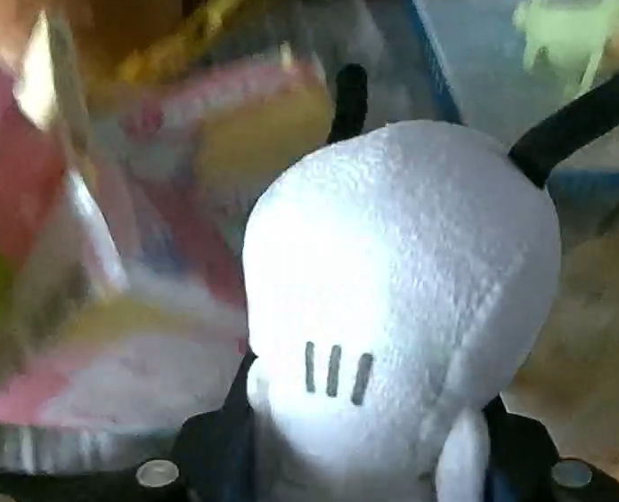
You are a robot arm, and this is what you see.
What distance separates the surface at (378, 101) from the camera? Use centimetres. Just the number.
26.7
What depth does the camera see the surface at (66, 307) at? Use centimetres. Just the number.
11.1
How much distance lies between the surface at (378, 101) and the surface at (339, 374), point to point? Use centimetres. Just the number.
20.7
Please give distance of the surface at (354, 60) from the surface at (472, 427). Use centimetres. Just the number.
24.4
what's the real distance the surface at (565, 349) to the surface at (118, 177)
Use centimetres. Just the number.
11.8
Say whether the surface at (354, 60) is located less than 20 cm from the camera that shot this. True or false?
false
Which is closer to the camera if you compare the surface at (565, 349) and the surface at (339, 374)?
surface at (339, 374)
